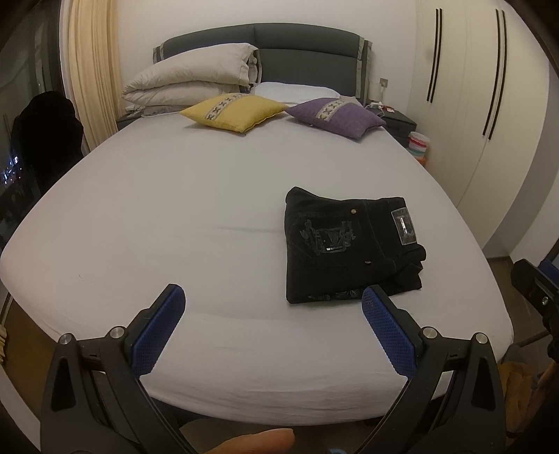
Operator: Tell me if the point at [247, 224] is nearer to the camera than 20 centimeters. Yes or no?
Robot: No
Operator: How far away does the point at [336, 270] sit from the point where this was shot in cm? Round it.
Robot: 32
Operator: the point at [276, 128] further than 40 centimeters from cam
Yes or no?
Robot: Yes
